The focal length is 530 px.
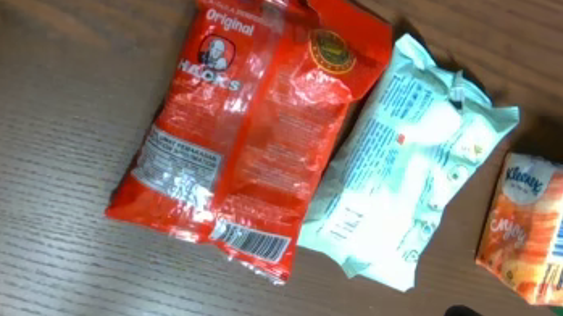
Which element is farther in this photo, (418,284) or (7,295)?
(418,284)

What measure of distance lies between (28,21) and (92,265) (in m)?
0.145

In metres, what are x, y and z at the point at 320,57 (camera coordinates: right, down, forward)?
(0.018, -0.051, 0.267)

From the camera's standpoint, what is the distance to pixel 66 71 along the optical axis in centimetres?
27.2

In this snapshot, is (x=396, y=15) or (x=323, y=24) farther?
(x=396, y=15)

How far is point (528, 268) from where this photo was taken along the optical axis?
0.308 metres

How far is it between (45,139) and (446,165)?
8.79 inches

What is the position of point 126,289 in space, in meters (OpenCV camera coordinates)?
(-0.095, 0.080, 0.310)

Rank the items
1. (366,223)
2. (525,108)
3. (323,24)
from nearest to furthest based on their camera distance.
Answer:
1. (323,24)
2. (366,223)
3. (525,108)

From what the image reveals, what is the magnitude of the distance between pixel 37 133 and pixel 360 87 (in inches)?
6.98

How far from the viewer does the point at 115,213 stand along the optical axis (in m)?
0.278

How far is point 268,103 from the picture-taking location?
268mm

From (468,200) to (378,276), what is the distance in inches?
2.98

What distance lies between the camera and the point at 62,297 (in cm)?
30.2

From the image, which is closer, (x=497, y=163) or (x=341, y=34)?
(x=341, y=34)

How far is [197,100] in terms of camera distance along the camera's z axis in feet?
0.853

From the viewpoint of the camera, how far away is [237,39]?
254 millimetres

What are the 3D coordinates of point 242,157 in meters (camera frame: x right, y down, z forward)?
(-0.021, -0.001, 0.272)

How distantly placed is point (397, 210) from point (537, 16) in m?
0.140

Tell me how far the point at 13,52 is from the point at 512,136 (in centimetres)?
29.5

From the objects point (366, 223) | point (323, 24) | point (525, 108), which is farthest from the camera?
point (525, 108)

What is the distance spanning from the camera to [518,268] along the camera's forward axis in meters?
0.313

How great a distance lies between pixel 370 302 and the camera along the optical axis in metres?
0.348
